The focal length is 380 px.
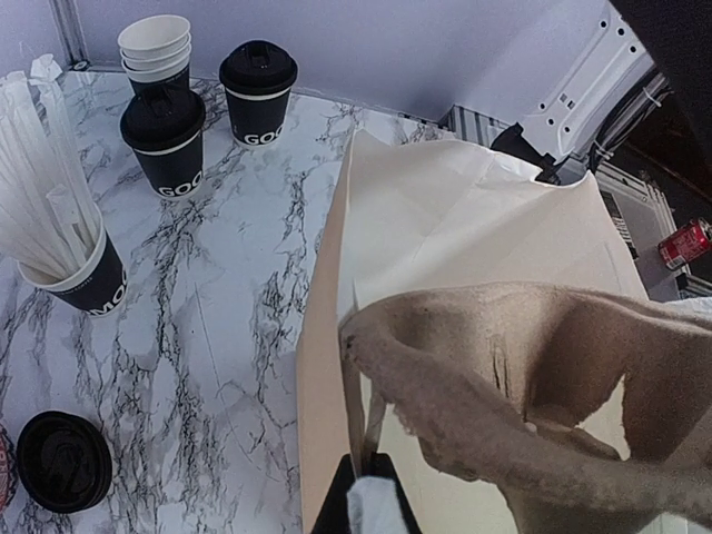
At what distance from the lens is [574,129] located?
31.0 centimetres

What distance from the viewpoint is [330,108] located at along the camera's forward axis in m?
0.52

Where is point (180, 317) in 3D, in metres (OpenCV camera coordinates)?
(-0.182, 0.043, 0.344)

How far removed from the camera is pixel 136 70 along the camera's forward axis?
336mm

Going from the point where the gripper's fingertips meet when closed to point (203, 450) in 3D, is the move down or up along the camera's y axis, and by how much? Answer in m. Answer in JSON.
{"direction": "down", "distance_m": 0.107}

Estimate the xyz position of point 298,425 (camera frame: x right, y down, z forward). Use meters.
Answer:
(-0.055, 0.129, 0.302)

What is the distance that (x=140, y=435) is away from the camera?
286 mm

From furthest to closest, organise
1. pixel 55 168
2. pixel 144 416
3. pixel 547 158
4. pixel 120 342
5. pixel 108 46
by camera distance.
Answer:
pixel 108 46, pixel 547 158, pixel 120 342, pixel 144 416, pixel 55 168

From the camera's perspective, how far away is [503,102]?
575 millimetres

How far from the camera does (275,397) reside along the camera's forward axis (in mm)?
333

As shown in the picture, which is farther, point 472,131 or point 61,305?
point 472,131

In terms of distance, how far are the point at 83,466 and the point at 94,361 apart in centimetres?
10.9

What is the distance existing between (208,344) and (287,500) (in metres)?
0.17

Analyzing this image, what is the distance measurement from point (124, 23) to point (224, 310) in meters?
0.55

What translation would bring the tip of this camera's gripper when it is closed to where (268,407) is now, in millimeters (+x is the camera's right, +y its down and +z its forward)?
(-89, 71, 235)

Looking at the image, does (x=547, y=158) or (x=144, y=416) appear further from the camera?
(x=547, y=158)

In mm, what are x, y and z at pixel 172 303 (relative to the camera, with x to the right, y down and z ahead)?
(-193, 29, 348)

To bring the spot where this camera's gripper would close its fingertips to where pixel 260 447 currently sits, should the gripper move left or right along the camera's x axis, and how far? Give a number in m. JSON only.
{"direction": "left", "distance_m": 0.094}

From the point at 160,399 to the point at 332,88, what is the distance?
53.5 cm

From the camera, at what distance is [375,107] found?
61.2 cm

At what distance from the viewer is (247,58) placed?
1.165ft

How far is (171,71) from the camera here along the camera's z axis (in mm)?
358

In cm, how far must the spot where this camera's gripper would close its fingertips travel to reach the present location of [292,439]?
25.6

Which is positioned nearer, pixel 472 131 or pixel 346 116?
pixel 346 116

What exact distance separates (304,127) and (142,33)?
0.25m

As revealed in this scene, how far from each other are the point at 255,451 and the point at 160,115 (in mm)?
327

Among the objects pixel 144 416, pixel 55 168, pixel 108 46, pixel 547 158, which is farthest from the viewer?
pixel 108 46
